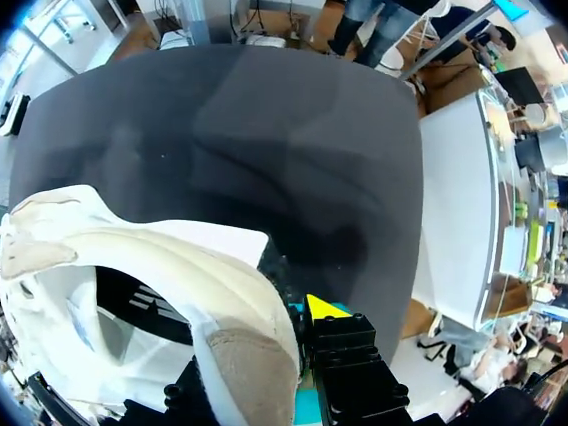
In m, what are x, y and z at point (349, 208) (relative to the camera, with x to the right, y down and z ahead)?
(0.148, -0.010, 0.465)

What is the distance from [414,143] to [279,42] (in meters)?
0.91

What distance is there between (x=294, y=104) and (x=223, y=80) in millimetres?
185

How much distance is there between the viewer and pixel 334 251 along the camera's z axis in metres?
0.46

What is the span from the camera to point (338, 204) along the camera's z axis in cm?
46.1

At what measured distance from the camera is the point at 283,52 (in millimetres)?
444

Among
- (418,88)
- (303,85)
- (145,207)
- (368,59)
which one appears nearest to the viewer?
(145,207)

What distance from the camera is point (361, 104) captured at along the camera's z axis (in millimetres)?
472

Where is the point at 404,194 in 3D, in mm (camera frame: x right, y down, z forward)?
(314, -49, 488)

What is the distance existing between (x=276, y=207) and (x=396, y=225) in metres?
0.31

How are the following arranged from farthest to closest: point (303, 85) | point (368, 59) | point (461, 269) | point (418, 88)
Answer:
point (418, 88), point (368, 59), point (461, 269), point (303, 85)

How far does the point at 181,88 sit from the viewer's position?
1.348 ft

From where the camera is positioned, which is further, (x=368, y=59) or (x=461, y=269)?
(x=368, y=59)

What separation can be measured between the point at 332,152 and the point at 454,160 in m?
0.81

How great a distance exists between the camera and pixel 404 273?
489mm

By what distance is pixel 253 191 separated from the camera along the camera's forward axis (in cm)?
43.6

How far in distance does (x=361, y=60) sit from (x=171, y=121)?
1.35 m

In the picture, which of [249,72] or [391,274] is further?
[391,274]

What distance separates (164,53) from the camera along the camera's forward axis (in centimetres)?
39.9

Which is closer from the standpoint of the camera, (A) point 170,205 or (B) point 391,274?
(A) point 170,205

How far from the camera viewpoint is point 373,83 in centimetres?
47.9

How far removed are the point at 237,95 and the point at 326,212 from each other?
0.34m

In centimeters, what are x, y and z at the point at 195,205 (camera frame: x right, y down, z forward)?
(-18.6, -1.6, 41.9)
